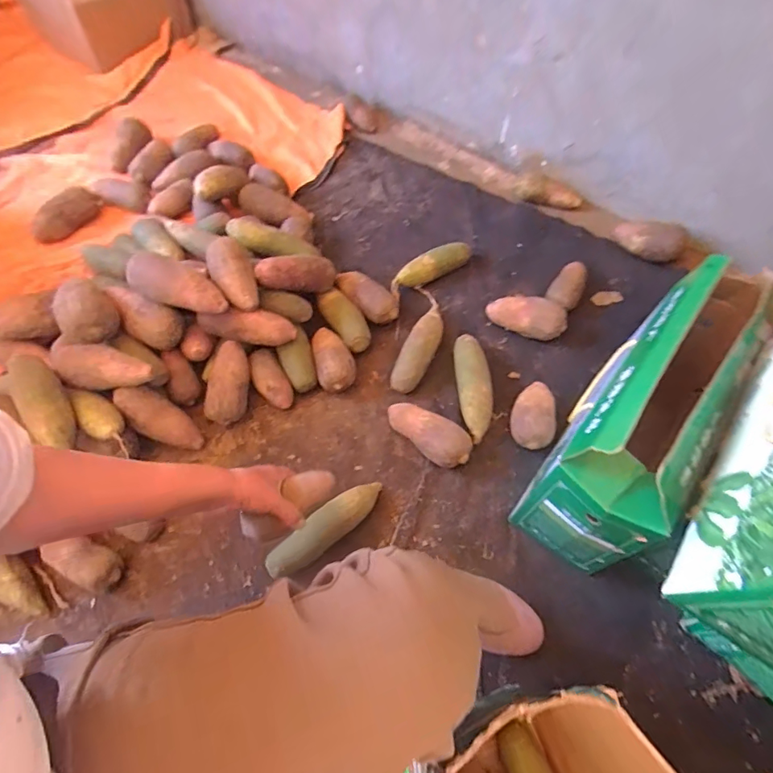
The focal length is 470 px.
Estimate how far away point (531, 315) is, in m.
0.906
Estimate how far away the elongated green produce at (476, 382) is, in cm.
87.3
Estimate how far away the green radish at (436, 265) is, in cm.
101.2
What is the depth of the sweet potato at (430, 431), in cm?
82.6
